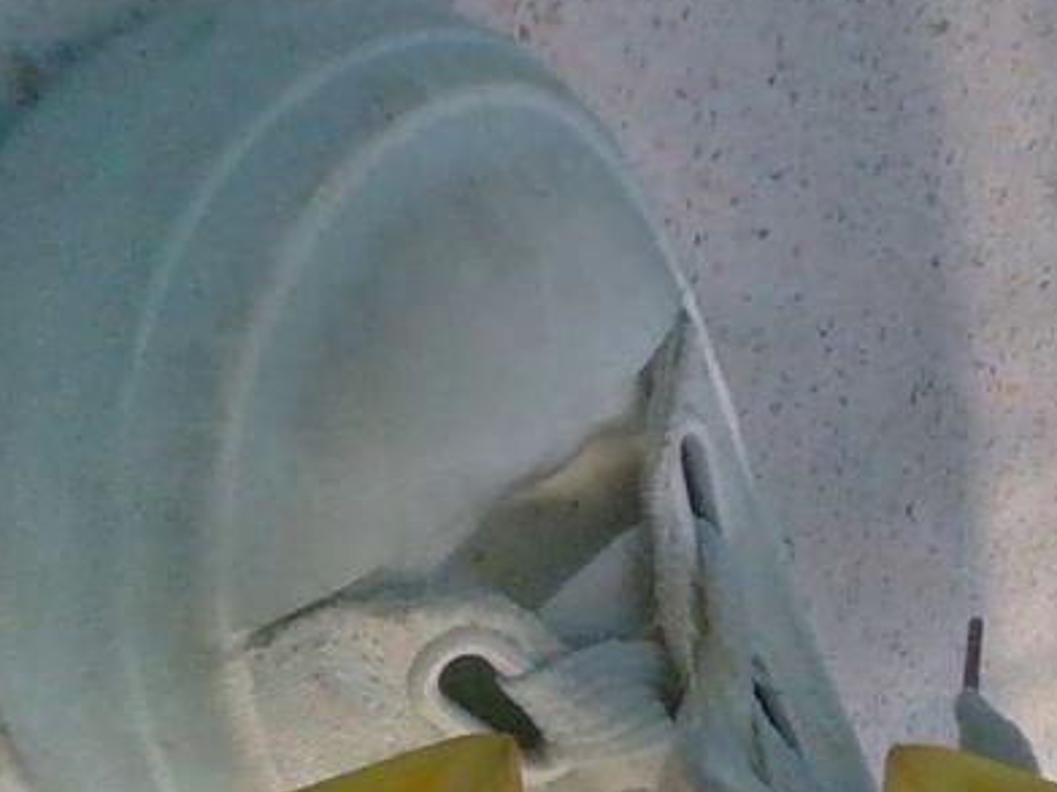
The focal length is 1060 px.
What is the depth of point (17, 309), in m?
0.10
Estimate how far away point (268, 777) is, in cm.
10.9
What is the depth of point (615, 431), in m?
0.13
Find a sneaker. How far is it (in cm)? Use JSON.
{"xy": [336, 441], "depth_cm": 10.2}
